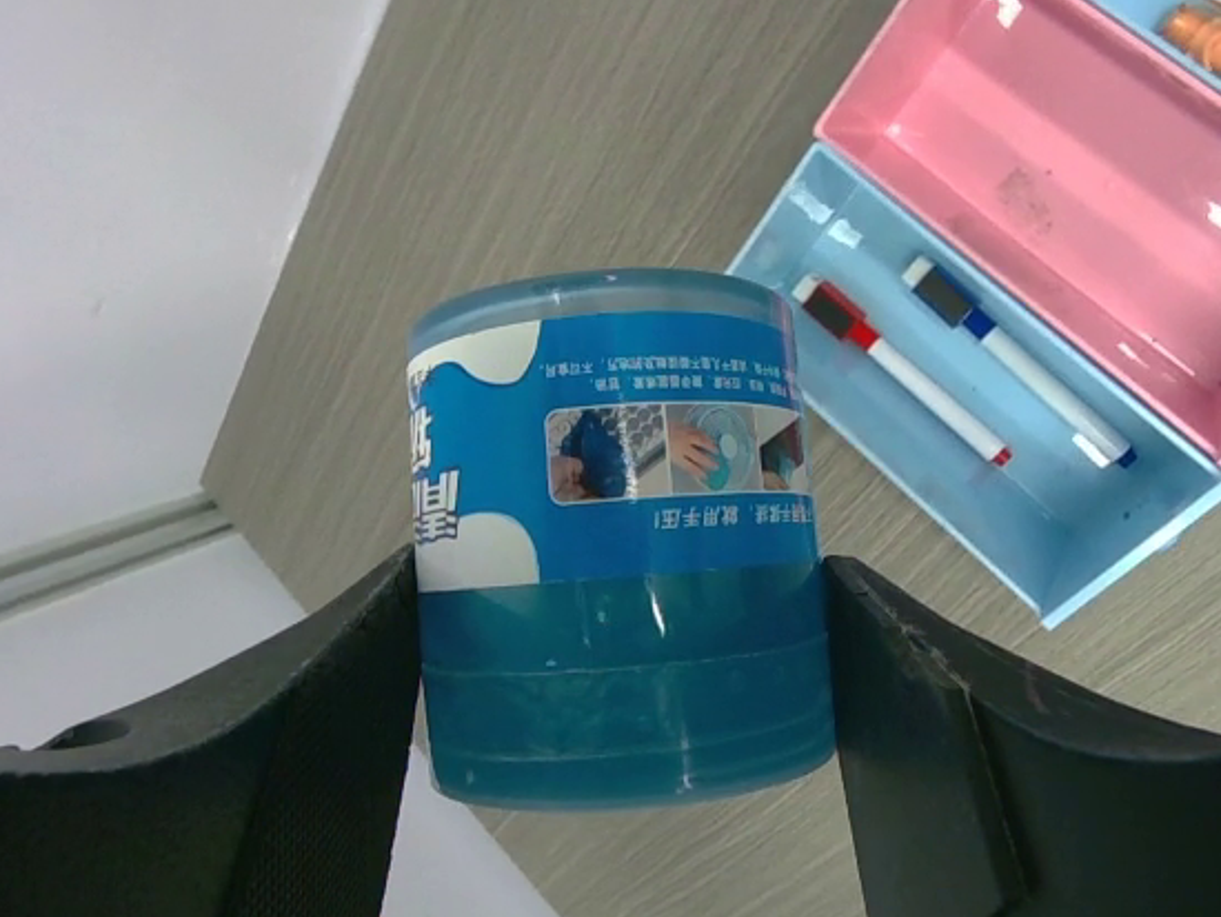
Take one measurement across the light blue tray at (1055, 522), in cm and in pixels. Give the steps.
Physical size ≈ 16.8 cm
Edges: (771, 209), (1144, 557)
Size in pixels = √((1144 − 771)² + (557 − 209)²) = 510 px
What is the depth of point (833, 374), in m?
0.35
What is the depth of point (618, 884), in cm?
53.9
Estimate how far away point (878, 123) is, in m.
0.33
